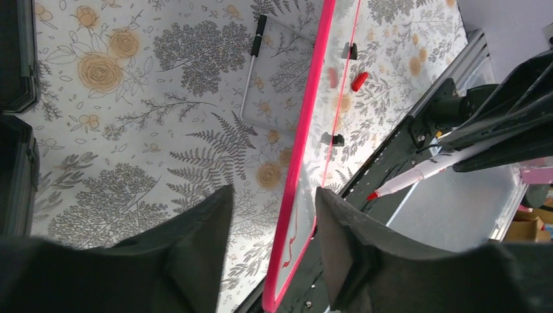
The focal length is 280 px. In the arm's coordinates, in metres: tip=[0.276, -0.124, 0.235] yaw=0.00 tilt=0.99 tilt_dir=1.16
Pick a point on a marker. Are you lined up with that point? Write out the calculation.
Marker: at (444, 160)
Where the gripper would land if lowered vertically: (273, 194)
Offset right in the image ~ 0.097 m
Offset up in the image ~ 0.019 m
Image right, in the arm's axes = (cos(yaw), sin(yaw)) = (cos(0.00), sin(0.00)) = (1.000, 0.000)
Image up, in the arm's axes = (-sin(yaw), cos(yaw)) = (0.000, 1.000)
Move = offset right * image right + offset up * image up = 0.097 * (1.000, 0.000) + 0.019 * (0.000, 1.000) = (0.097, 0.019) m
Goal = tip + move = (0.276, -0.124) + (0.097, 0.019) = (0.373, -0.105) m
Distance to move = sqrt(0.097**2 + 0.019**2) = 0.099 m
Lined up (within 0.02 m)? 0.099 >= 0.02, so no
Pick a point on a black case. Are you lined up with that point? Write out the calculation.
Black case: at (19, 89)
Where the gripper would land if lowered vertically: (273, 194)
Offset right in the image ~ -0.136 m
Offset up in the image ~ 0.072 m
Image right, in the arm's axes = (cos(yaw), sin(yaw)) = (cos(0.00), sin(0.00)) = (1.000, 0.000)
Image up, in the arm's axes = (-sin(yaw), cos(yaw)) = (0.000, 1.000)
Move = offset right * image right + offset up * image up = -0.136 * (1.000, 0.000) + 0.072 * (0.000, 1.000) = (-0.136, 0.072) m
Goal = tip + move = (0.276, -0.124) + (-0.136, 0.072) = (0.140, -0.052) m
Distance to move = sqrt((-0.136)**2 + 0.072**2) = 0.154 m
Lined up (within 0.02 m)? 0.154 >= 0.02, so no
